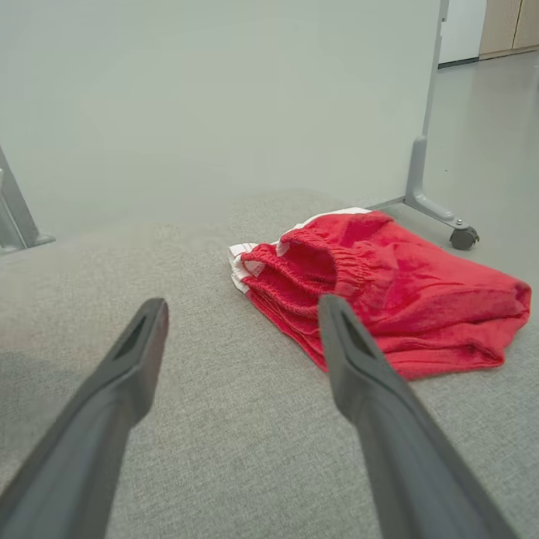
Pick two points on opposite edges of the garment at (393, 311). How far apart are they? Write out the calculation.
Real size ≈ 18.0 cm
Edges: (257, 244), (500, 364)
Size in the image = √((500 - 257)² + (364 - 244)²) = 271 px
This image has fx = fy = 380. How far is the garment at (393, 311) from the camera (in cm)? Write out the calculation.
Distance = focal length · real size / size in the image = 380 · 18.0 / 271 = 25.2 cm
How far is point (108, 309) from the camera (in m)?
0.304
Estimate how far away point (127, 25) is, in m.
0.586
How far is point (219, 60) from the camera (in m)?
0.668
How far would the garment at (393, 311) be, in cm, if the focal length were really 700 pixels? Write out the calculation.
Distance = focal length · real size / size in the image = 700 · 18.0 / 271 = 46.5 cm
